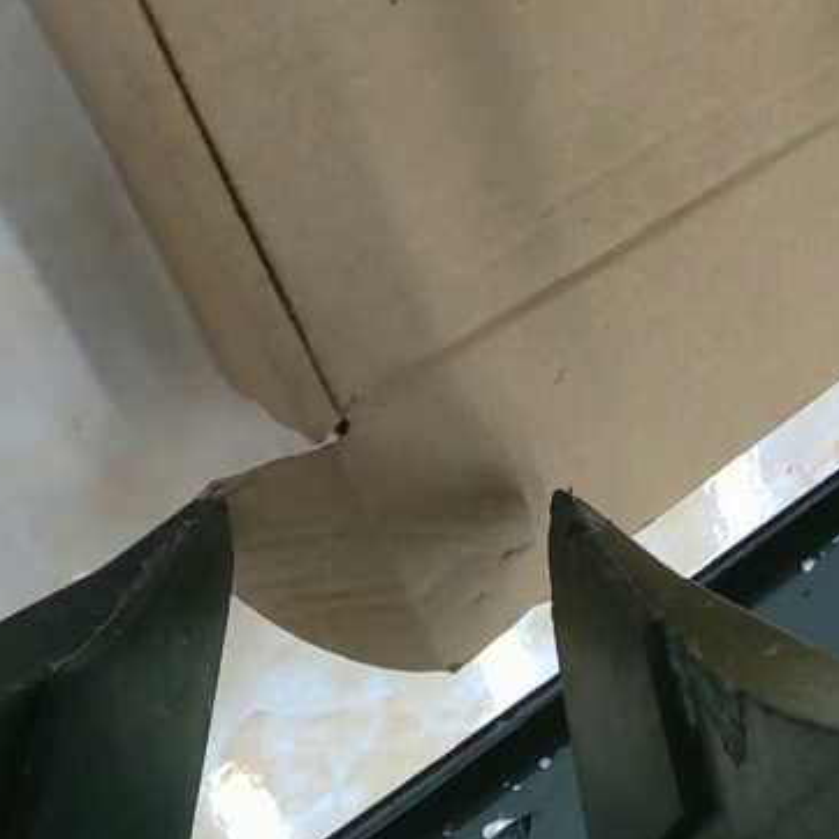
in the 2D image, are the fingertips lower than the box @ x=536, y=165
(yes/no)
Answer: Yes.
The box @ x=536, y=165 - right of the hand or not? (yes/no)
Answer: Yes.
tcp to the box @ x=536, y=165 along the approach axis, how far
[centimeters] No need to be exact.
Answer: Something like 4 centimeters.
